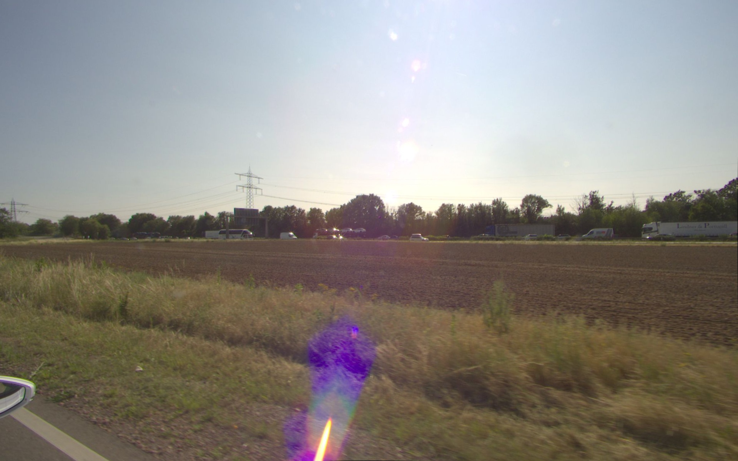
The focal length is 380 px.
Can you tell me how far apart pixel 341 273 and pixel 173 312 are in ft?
34.1

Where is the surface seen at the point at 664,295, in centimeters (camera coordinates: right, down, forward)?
(912, 173, 1165)

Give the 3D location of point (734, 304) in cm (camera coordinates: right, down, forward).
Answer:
(1006, 178, 1039)

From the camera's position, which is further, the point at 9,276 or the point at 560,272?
the point at 560,272

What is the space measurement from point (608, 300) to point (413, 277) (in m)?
6.92

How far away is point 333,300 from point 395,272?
10.3 meters

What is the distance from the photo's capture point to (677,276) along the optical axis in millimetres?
18575

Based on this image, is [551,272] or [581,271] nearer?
[551,272]

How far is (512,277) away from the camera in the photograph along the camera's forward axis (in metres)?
16.4

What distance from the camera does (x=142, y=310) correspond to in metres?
7.42

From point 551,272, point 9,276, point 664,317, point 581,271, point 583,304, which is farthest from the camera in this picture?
point 581,271

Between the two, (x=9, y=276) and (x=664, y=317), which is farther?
(x=9, y=276)

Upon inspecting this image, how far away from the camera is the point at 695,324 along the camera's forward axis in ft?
26.4

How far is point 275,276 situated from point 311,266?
18.5 ft

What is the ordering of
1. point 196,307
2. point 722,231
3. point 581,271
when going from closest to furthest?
point 196,307 < point 581,271 < point 722,231

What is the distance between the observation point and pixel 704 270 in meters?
22.3

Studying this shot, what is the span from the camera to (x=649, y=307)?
9532mm

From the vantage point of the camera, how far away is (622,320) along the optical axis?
318 inches

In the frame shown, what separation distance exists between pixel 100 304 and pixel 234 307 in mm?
3539

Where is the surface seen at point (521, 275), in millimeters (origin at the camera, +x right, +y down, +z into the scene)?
(6945, 1655, 17268)

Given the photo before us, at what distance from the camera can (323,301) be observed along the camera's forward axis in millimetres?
6847

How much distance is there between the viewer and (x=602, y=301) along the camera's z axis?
34.3 ft

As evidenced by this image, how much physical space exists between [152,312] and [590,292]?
12133 mm
